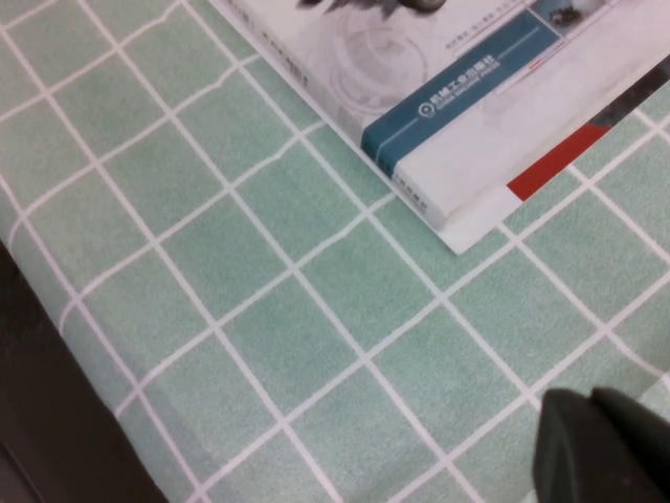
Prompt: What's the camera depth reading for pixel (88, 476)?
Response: Approx. 8.9 inches

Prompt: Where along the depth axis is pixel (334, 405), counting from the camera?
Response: Approx. 8.9 inches

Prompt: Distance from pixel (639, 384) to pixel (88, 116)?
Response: Approx. 9.4 inches

